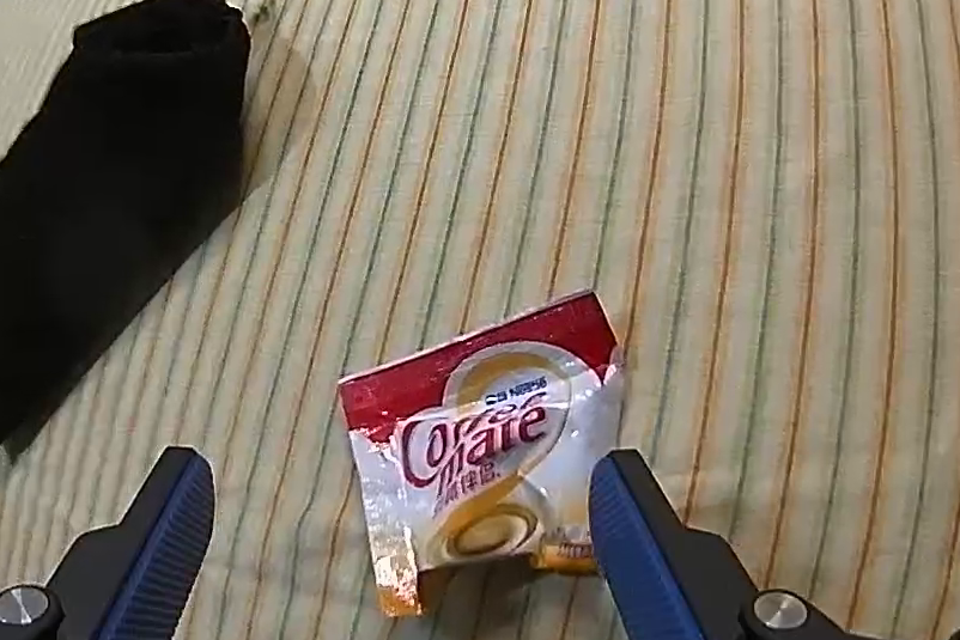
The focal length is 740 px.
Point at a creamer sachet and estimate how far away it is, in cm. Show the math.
Pixel: (485, 468)
Edges: (359, 487), (618, 423)
Size in pixels = √((618 - 359)² + (487 - 423)²) = 267 px
Actual size ≈ 5.6 cm
Depth = focal length × actual size / size in pixels = 740 × 5.6 / 267 = 15.5 cm
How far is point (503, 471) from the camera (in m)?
0.141
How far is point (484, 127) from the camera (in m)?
0.184
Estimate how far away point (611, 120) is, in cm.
17.0
